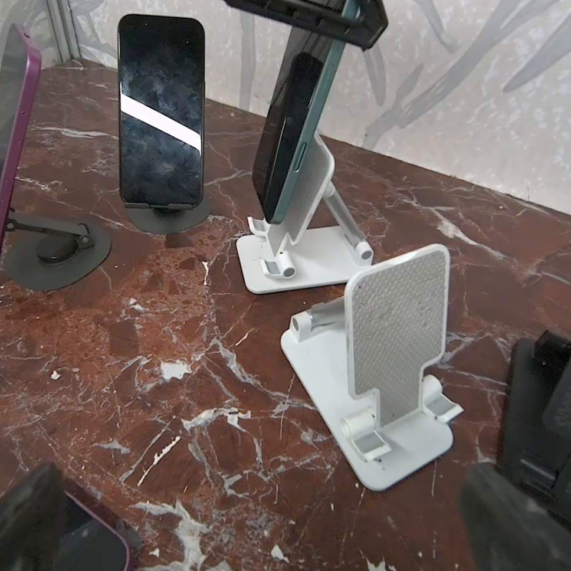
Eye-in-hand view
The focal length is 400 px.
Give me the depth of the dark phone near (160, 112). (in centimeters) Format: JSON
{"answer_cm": 33.7}
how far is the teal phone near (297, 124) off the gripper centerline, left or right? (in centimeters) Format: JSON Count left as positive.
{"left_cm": -2.1}
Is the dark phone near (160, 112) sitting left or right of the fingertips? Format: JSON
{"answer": "left"}
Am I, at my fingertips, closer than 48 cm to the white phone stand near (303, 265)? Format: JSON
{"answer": true}
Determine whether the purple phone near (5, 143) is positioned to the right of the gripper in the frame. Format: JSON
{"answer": false}
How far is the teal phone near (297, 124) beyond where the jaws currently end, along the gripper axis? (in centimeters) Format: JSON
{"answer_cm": 18.3}
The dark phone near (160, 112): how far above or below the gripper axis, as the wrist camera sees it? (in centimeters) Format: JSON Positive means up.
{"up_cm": 3.7}
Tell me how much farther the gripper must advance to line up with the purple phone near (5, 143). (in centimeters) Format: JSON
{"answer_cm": 19.8}
